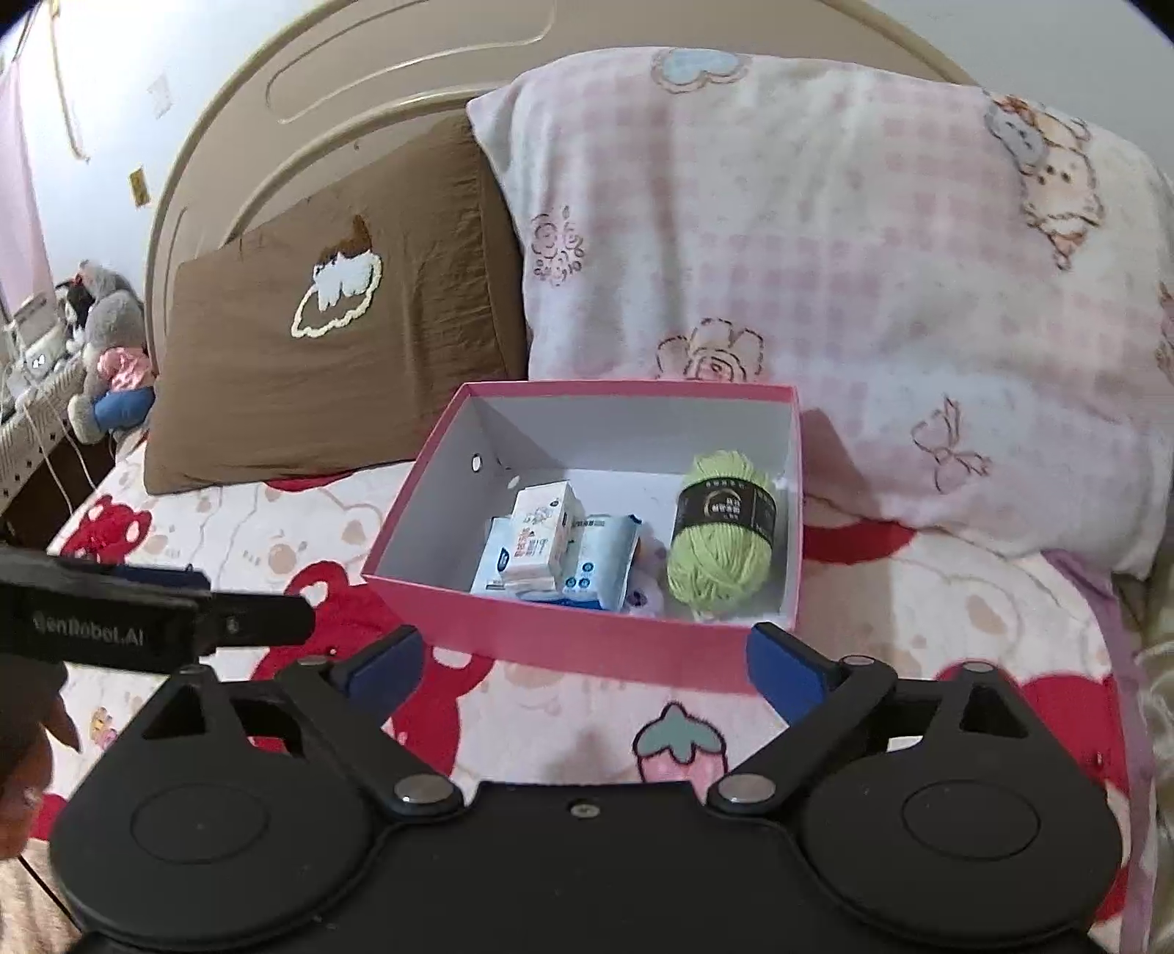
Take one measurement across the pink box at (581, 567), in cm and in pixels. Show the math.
Physical size ≈ 23.0 cm
Opposite edges: (577, 672), (590, 381)
Size in pixels = √((590 − 577)² + (672 − 381)²) = 291 px
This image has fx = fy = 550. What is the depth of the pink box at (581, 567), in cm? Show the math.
Distance = focal length × physical size ÷ size in pixels = 550 × 23.0 ÷ 291 = 43.5 cm
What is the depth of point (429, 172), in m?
0.451
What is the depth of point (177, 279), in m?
0.672
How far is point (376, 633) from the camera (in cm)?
44.1
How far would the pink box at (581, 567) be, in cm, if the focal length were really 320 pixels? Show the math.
Distance = focal length × physical size ÷ size in pixels = 320 × 23.0 ÷ 291 = 25.3 cm
